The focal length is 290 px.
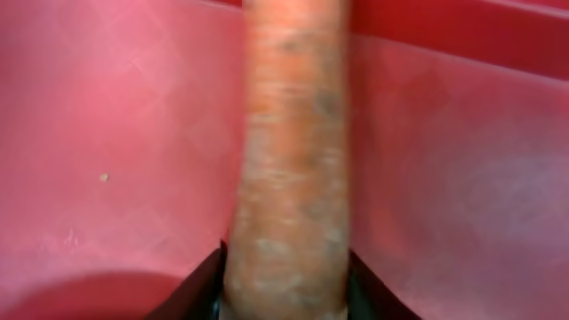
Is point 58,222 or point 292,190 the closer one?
point 292,190

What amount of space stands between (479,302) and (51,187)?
0.16 m

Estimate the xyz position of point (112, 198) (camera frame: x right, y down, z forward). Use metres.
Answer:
(-0.059, 0.013, 0.098)

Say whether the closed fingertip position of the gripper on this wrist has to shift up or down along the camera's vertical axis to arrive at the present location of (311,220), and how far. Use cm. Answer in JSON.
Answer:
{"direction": "up", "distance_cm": 1.9}

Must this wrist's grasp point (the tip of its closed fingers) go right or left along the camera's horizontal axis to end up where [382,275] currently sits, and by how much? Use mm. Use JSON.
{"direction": "right", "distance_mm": 35}

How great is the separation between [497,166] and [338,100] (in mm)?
63

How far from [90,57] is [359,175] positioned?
0.304ft

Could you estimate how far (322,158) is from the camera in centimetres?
7.4

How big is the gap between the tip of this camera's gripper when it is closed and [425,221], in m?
0.05

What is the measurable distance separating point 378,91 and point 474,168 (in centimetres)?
4.4

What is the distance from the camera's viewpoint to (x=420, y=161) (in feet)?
0.30

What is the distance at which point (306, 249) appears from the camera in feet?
0.23

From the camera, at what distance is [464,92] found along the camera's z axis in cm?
8.9

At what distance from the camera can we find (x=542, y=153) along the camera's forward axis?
9.5 centimetres

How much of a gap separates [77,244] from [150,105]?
0.06 meters

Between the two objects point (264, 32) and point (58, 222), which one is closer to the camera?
point (264, 32)

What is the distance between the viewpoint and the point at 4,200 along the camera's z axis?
9.9 cm

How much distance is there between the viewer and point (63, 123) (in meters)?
0.09

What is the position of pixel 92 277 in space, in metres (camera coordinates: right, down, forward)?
(-0.069, 0.042, 0.102)

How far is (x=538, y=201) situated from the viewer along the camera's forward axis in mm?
98

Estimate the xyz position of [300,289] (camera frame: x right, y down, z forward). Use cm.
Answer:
(0.4, 3.1, 7.0)

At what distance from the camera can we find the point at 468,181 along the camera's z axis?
0.10 meters

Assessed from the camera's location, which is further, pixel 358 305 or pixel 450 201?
pixel 450 201

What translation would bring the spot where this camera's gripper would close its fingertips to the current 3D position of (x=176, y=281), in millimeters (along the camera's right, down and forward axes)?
(-37, 9, 6)

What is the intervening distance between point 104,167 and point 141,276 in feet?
0.13
